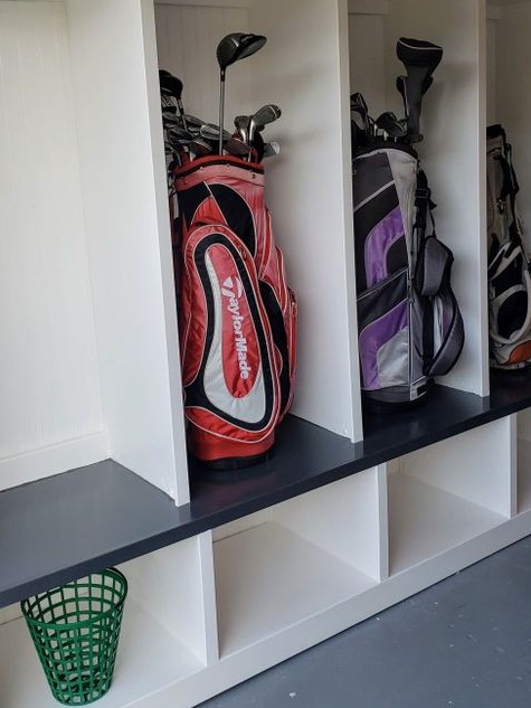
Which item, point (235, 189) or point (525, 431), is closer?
point (235, 189)

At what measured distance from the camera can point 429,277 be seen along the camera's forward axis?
2.28 meters

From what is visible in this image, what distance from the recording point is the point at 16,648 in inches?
79.7

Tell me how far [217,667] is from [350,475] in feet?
1.73

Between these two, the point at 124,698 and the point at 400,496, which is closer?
the point at 124,698

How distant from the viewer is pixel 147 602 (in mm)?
2119

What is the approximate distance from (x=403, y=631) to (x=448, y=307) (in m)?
0.83

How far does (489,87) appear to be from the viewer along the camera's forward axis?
287 centimetres

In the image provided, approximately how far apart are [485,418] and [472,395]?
135 mm

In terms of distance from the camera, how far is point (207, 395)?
1.96 meters

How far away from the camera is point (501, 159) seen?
2.74 metres

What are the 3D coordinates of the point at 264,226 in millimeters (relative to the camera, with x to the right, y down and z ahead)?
(-3, -302, 2035)

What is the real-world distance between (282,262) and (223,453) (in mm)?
473

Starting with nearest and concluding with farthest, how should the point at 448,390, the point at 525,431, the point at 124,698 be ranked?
1. the point at 124,698
2. the point at 448,390
3. the point at 525,431

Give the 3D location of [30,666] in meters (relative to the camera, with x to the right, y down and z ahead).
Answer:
(-0.51, 0.68, 1.94)

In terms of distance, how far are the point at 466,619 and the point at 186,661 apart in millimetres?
698

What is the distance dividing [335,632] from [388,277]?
871 millimetres

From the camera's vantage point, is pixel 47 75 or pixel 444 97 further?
pixel 444 97

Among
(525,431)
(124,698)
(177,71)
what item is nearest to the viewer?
(124,698)

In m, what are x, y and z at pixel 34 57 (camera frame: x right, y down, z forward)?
(-0.53, -0.67, 1.91)

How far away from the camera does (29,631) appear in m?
1.95

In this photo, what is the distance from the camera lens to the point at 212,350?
6.31ft

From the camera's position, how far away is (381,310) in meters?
2.24
